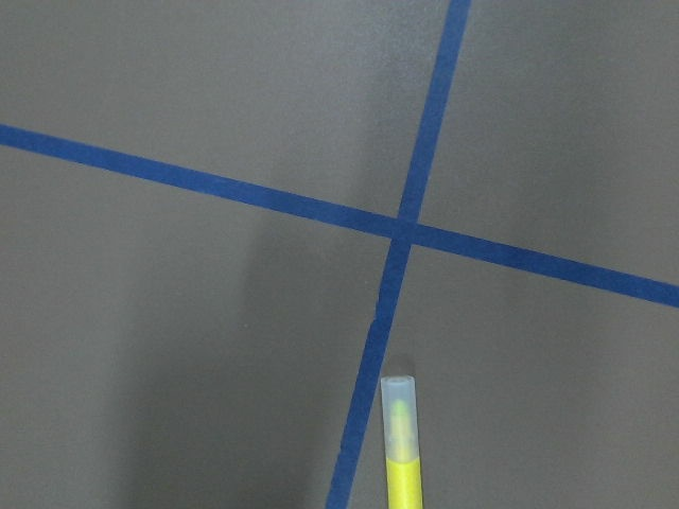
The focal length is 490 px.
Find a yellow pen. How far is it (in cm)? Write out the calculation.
Position in the image: (399, 408)
Opposite edges: (385, 443), (417, 441)
Apparent span = sqrt((417 - 385)^2 + (443 - 441)^2) = 32 px
True span: about 1.5 cm
Depth = focal length * true span / apparent span = 490 * 1.5 / 32 = 23.0 cm
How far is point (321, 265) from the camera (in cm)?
23.2
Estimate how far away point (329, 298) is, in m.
0.23
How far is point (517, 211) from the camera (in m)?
0.23
